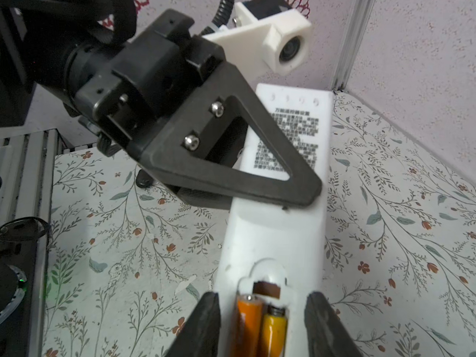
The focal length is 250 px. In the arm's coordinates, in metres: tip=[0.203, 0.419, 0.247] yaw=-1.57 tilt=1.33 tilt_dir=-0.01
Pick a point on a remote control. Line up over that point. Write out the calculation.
Remote control: at (276, 233)
Going straight down, the gripper lands at: (259, 314)
Error right in the image: about 0.007 m
Error up in the image: about 0.030 m
Image right, in the arm's axes = (cos(yaw), sin(yaw)) = (cos(-1.57), sin(-1.57)) = (0.001, -1.000)
Image up, in the arm's axes = (-sin(yaw), cos(yaw)) = (1.000, 0.001)
Move = error right * image right + error up * image up = 0.007 * (0.001, -1.000) + 0.030 * (1.000, 0.001) = (0.030, -0.007) m
New position = tip + move = (0.203, 0.419) + (0.030, -0.007) = (0.233, 0.412) m
Length of the move = sqrt(0.030^2 + (-0.007)^2) = 0.031 m
Already lined up (within 0.02 m)? 0.031 >= 0.02, so no
